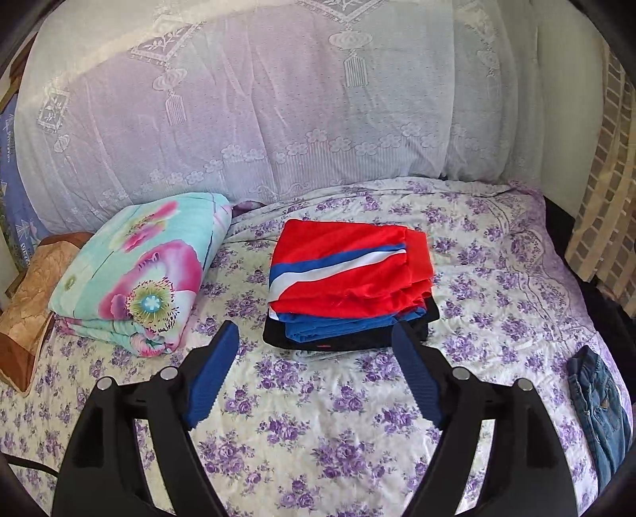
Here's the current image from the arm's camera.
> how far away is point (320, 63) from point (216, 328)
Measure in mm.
Approximately 605mm.
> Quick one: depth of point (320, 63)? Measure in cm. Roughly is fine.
I'd estimate 42cm.
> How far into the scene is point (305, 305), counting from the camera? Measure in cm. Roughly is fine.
Roughly 32cm.
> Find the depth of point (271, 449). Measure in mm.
It's roughly 251mm from the lens.
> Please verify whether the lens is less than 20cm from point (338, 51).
no
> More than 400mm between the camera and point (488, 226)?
yes
